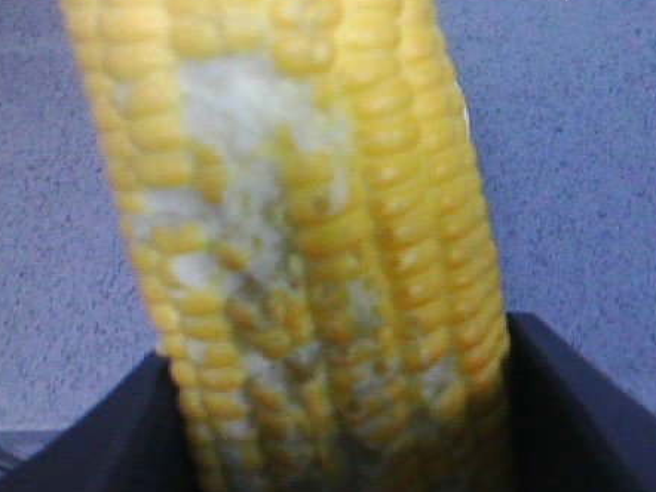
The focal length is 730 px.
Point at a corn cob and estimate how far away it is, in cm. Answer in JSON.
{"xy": [275, 97], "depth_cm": 8.9}
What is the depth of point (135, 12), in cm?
8.7
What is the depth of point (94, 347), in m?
0.43
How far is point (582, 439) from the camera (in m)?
0.09
